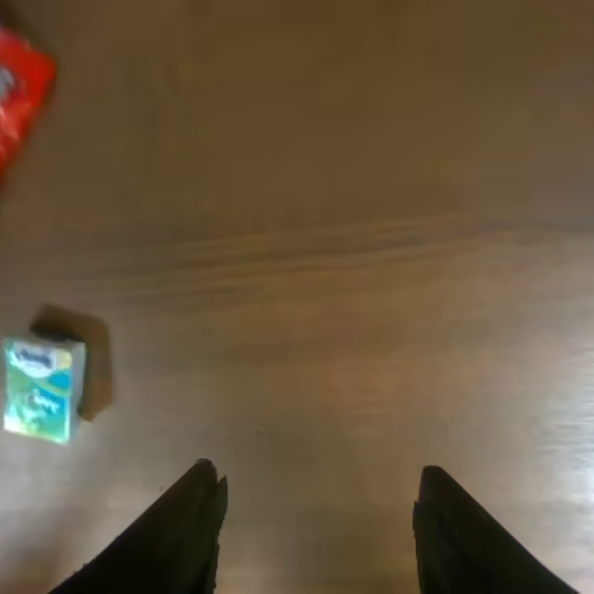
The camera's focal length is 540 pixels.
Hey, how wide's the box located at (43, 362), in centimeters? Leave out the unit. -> 5.4
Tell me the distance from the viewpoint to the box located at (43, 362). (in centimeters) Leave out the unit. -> 38.3
